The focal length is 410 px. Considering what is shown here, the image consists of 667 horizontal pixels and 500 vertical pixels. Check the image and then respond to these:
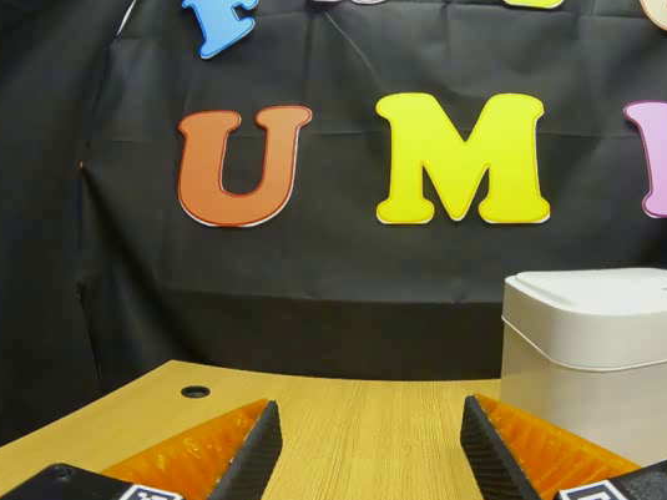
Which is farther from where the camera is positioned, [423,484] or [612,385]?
[423,484]

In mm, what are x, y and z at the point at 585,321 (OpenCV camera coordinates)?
(153, 51, 205)

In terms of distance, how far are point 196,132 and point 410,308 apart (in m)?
0.57

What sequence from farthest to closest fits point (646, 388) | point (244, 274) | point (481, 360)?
1. point (244, 274)
2. point (481, 360)
3. point (646, 388)

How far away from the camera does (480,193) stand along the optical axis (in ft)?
2.18

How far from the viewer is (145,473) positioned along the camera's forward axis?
86 mm

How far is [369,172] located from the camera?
2.315 ft

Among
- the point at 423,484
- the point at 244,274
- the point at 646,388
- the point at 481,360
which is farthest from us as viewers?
the point at 244,274

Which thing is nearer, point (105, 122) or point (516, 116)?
point (516, 116)

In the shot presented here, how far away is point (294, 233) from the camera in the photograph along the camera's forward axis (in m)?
0.71

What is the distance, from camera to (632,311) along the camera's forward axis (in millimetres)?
189

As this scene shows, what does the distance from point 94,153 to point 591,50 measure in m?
1.11

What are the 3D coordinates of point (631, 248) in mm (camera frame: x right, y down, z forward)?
(541, 1, 581)

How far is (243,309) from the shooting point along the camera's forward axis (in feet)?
2.32

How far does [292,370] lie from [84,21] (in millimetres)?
1009

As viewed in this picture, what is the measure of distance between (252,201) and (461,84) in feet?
1.57

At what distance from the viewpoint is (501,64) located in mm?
678

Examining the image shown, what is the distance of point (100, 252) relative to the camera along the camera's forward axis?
2.440ft

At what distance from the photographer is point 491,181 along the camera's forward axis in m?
0.66

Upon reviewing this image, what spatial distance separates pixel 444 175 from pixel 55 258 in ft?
2.61

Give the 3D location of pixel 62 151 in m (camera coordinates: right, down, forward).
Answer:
(-0.584, -0.229, 0.682)

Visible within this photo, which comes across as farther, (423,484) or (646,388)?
(423,484)

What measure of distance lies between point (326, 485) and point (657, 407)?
34.1cm
